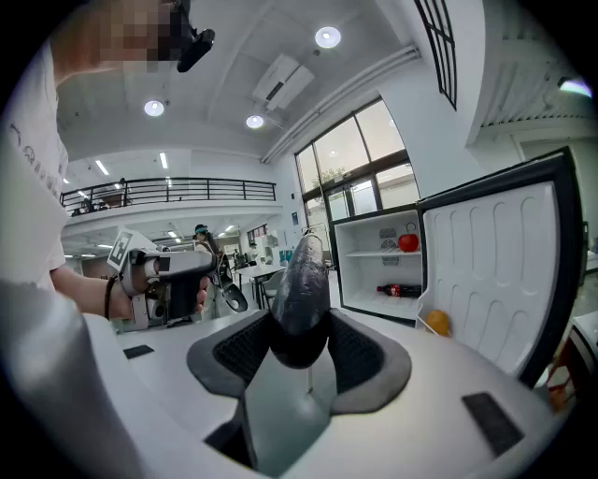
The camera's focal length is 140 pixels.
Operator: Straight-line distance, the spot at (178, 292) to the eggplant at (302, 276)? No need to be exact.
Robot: 0.2 m
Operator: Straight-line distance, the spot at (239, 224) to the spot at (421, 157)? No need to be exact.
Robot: 6.0 m
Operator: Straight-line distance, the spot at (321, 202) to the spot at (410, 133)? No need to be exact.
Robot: 3.0 m
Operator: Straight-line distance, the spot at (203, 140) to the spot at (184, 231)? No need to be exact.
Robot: 3.2 m
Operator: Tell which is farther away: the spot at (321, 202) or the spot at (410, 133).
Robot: The spot at (321, 202)
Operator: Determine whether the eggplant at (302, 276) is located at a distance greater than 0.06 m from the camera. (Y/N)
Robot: Y
